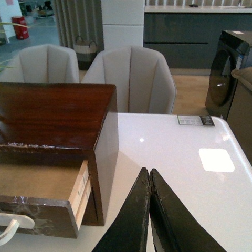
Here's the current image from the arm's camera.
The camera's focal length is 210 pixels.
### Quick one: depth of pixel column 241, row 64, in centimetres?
148.3

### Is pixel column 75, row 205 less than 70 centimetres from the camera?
yes

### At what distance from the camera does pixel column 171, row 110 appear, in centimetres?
105.3

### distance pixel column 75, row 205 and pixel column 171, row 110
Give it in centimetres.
85.4

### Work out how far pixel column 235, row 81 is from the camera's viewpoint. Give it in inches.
62.1

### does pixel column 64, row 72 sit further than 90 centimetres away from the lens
yes

